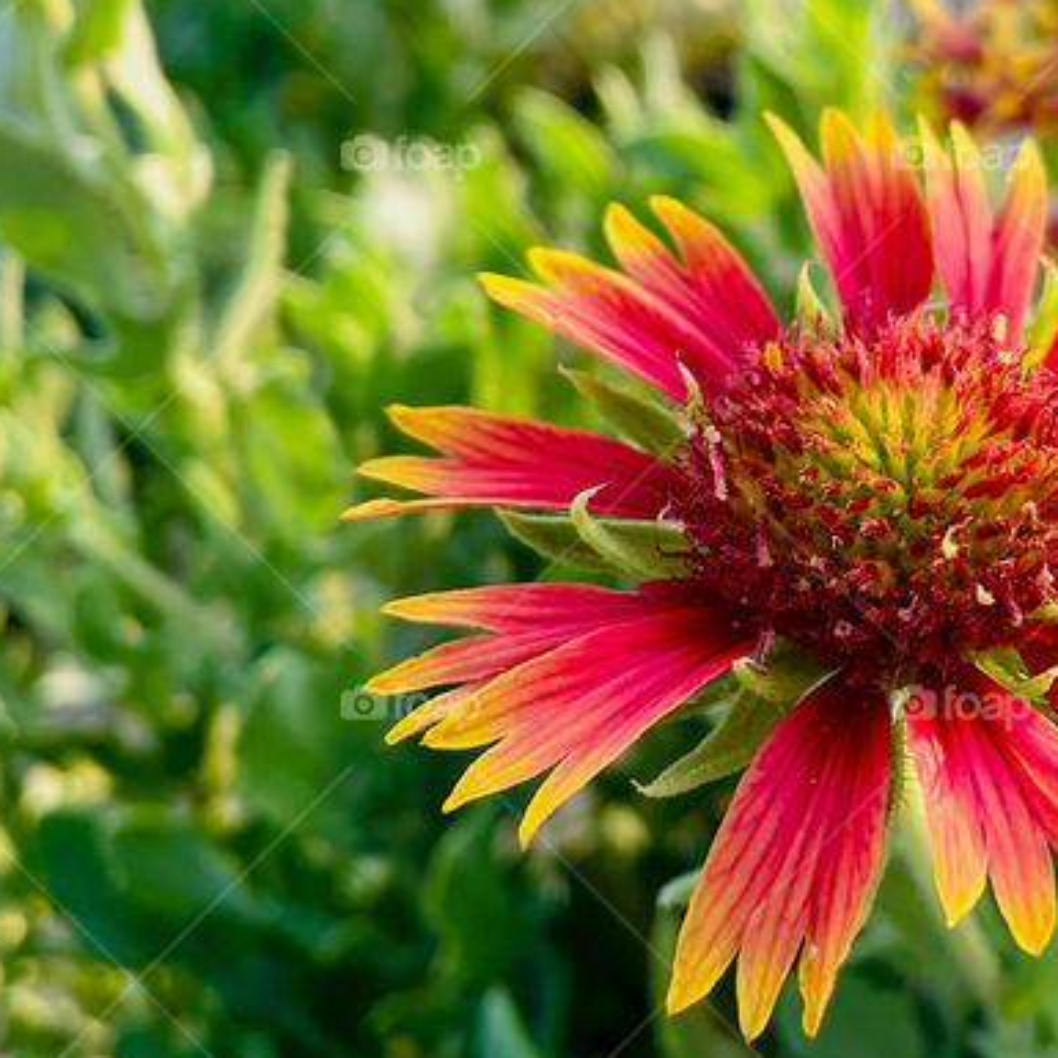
Question: Would you say pixel (254, 539) or the flower petal seen at (792, 858) is farther from the camera?
Answer: Pixel (254, 539) is the farther one.

Question: If you stretched a string from the red and yellow flower seen at (913, 550) straight to pixel (812, 707), how long would it be?
Answer: Around 11 millimetres, point to point.

Question: distance camera the red and yellow flower seen at (913, 550)
Answer: Roughly 175 millimetres from the viewpoint.

Question: closer to camera: pixel (812, 707) or pixel (50, 515)?
Answer: It's pixel (812, 707).

Question: Could you estimate how far the flower center disc seen at (888, 496) is from the camera?
Answer: Estimated at 176 millimetres.

Question: Report the depth value at pixel (754, 845).
Answer: Somewhere near 163 millimetres.

Question: What is the Euclidean distance between the flower center disc seen at (888, 496) and the flower petal seen at (792, 858)?
Answer: 23 millimetres or so.

